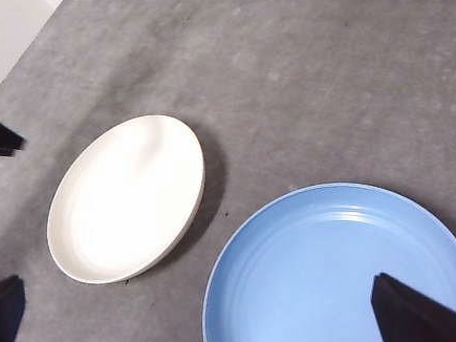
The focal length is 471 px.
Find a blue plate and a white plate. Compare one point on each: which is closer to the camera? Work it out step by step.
Blue plate: at (342, 308), depth ≈ 35.6 cm
White plate: at (128, 198), depth ≈ 52.7 cm
Depths: 35.6 < 52.7
Closer: blue plate
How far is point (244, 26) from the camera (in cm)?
58.4
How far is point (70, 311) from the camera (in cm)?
48.9
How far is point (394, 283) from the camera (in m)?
0.11
